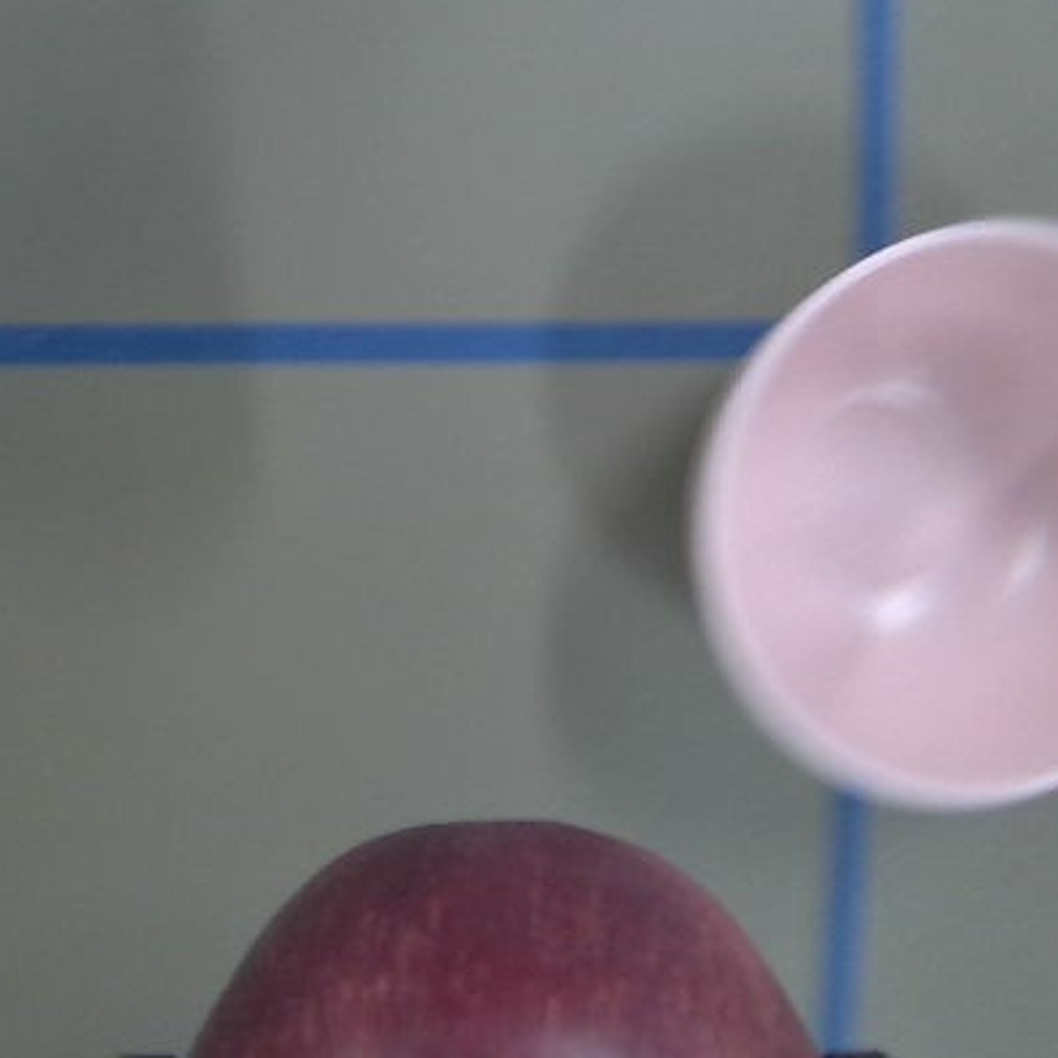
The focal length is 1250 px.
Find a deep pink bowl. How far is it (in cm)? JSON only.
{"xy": [976, 495], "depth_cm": 31.5}
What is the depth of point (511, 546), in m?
0.32
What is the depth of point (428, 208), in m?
0.31
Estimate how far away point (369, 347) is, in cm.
31.4
